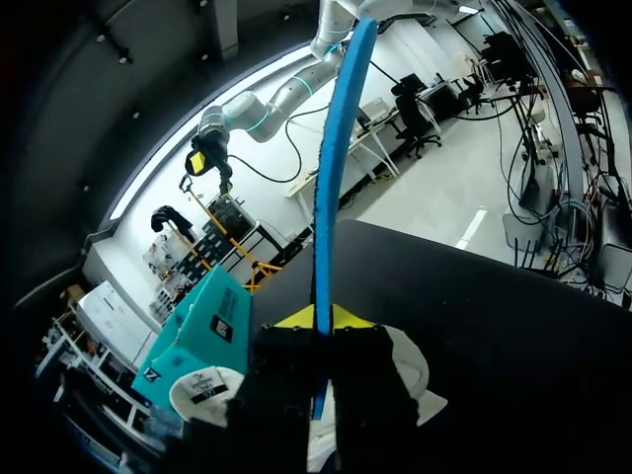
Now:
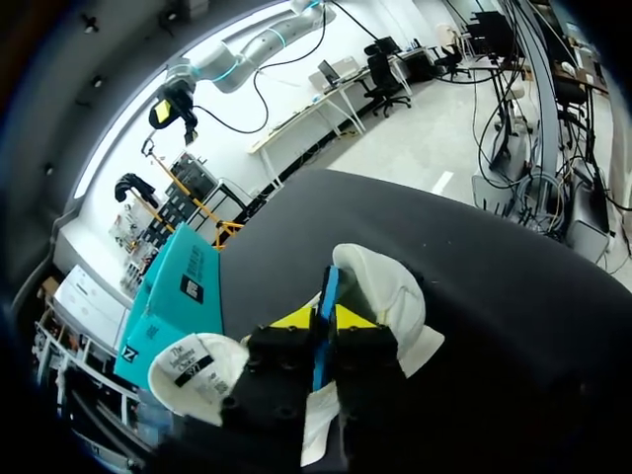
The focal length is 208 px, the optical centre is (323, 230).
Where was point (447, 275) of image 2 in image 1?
[462, 332]
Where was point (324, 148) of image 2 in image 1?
[360, 192]
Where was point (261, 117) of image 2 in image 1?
[295, 164]
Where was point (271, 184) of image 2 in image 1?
[308, 228]
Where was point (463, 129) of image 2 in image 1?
[492, 164]
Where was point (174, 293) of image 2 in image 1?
[204, 330]
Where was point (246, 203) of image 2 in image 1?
[283, 246]
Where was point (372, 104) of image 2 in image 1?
[404, 145]
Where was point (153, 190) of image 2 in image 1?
[190, 225]
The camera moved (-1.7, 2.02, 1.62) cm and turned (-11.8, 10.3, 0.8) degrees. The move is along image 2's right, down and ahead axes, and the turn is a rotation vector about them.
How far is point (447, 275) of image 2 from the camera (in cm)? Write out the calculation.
Match in image 1: (462, 332)
Lens distortion: too large to triangulate
Depth ~ 18.3 cm
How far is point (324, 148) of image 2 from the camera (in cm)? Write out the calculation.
Match in image 1: (360, 192)
Lens distortion: small
Corrected for the turn = (360, 192) rotated by (11.8, -10.3, -0.8) degrees = (322, 146)
Parallax in x = 322 - 324 = -2 px, too small to triangulate
Depth ~ 316.8 cm
